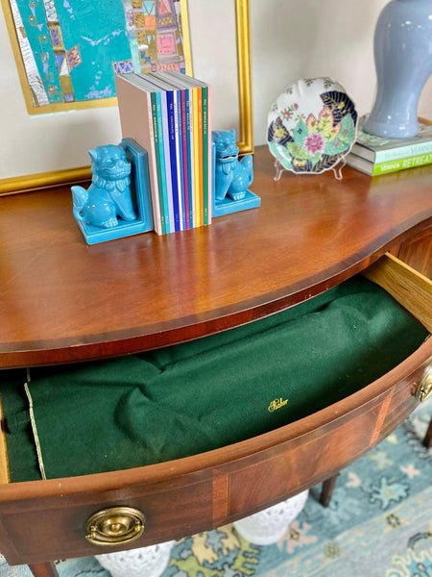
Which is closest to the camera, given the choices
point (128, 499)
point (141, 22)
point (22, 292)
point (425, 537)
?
point (128, 499)

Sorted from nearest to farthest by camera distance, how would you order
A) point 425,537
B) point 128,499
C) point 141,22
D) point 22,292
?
point 128,499, point 22,292, point 141,22, point 425,537

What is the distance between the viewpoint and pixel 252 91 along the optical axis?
40.4 inches

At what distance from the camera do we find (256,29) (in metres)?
0.97

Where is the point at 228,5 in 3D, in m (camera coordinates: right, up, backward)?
(0.02, 0.54, -0.88)

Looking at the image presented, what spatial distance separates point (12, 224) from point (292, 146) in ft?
1.78

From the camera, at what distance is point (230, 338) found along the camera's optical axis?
29.0 inches

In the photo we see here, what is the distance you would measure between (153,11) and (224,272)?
20.6 inches

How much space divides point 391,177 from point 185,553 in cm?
89

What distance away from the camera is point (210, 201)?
764 millimetres

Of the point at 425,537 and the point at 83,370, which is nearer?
the point at 83,370

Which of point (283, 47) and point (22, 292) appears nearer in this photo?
point (22, 292)

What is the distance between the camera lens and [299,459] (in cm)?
54

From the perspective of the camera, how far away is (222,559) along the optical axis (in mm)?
962

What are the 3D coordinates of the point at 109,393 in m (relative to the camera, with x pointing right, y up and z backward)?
(-0.15, -0.14, -0.63)

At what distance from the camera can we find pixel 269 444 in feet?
1.63

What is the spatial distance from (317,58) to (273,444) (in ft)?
3.05

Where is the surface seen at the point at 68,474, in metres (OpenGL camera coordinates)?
(-0.17, -0.22, -0.54)

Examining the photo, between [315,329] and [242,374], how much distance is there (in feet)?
0.48

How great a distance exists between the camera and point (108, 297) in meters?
0.61

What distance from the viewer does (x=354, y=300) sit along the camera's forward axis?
30.6 inches

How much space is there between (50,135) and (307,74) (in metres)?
0.62

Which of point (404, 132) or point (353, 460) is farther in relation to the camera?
point (404, 132)
